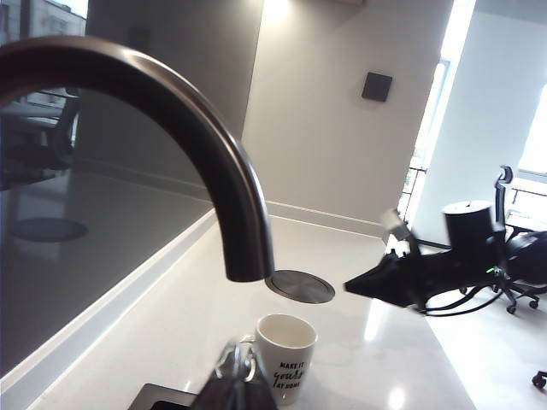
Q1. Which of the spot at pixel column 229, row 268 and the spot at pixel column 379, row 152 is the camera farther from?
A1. spot at pixel column 379, row 152

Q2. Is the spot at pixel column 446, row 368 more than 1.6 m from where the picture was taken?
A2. no

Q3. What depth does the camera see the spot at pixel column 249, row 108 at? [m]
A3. 1.34

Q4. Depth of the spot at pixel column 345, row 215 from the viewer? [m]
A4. 1.40

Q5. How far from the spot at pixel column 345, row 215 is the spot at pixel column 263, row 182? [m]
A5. 0.32

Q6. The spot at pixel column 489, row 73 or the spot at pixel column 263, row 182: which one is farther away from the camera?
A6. spot at pixel column 489, row 73

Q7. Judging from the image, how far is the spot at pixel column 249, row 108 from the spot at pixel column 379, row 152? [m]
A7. 0.48

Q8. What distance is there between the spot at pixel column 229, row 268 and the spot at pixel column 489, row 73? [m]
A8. 3.85

